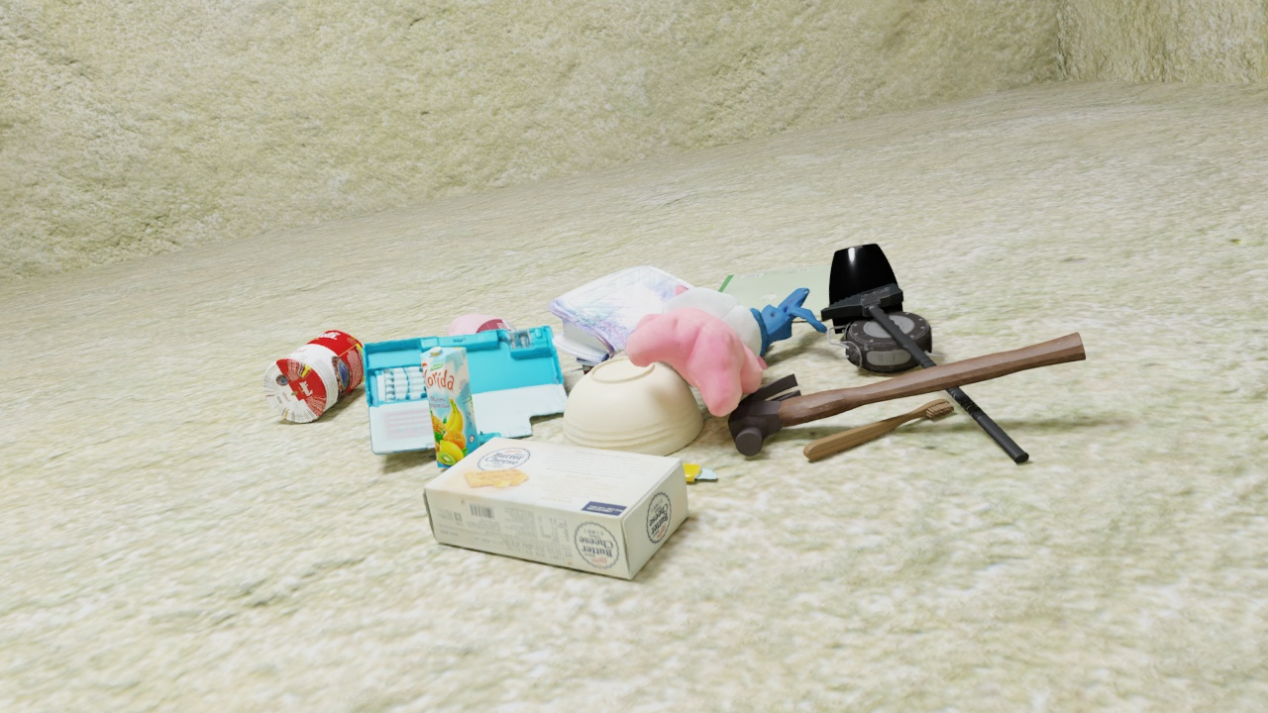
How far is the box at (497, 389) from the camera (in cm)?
105.1
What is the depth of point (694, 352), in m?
0.899
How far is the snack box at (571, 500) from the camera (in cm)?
78.2
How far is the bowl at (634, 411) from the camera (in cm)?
94.7
